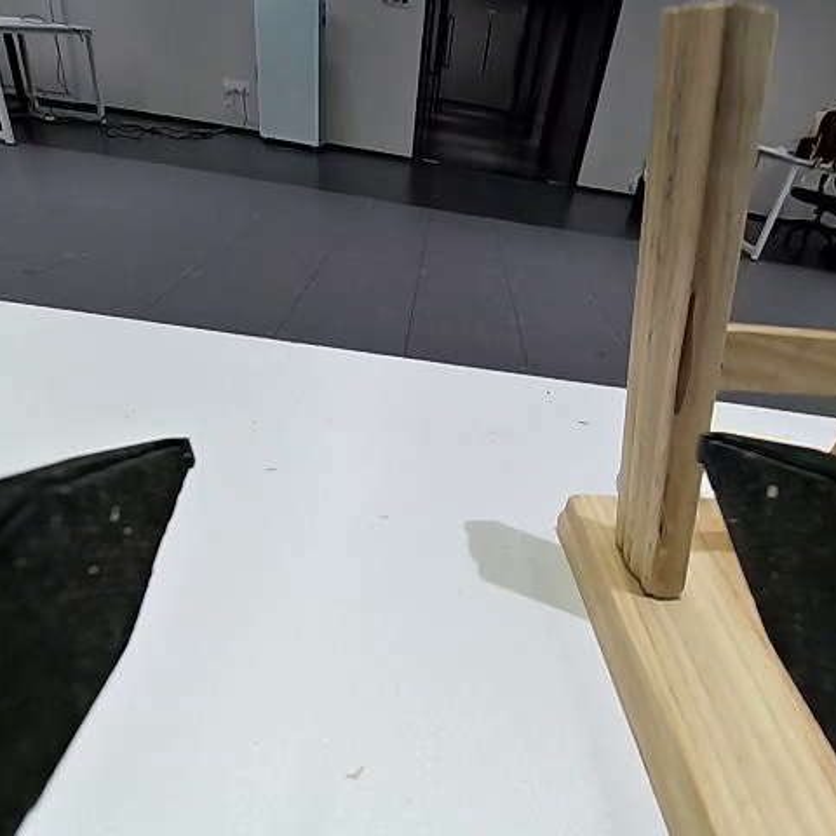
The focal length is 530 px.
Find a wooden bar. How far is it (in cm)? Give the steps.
Location: (767, 357)
Opposite edges: (827, 394), (831, 332)
Size in pixels = √((831 - 827)² + (394 - 332)²) = 62 px
Actual size ≈ 2.8 cm
Distance from the camera = focal length × actual size / size in pixels = 530 × 2.8 / 62 = 23.9 cm
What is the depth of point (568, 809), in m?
0.192
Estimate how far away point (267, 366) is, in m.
0.409
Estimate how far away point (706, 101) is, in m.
0.166
